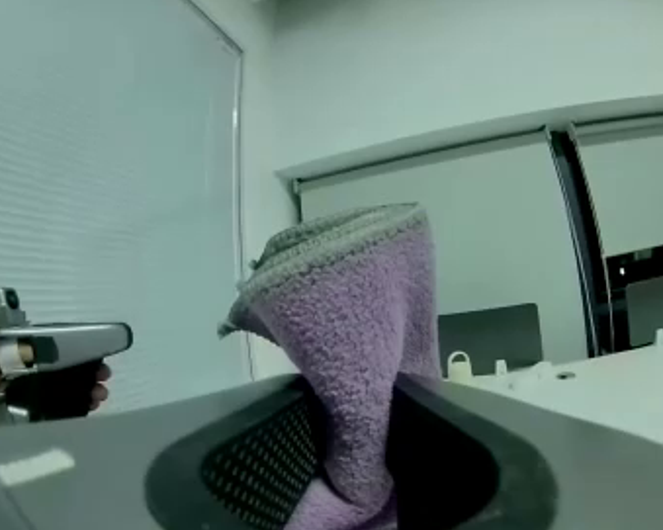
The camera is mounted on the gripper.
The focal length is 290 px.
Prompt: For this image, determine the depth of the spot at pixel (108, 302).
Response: 0.75 m

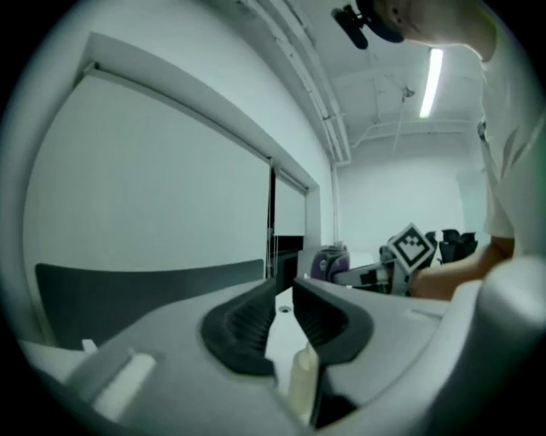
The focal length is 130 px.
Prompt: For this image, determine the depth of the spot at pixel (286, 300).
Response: 0.68 m

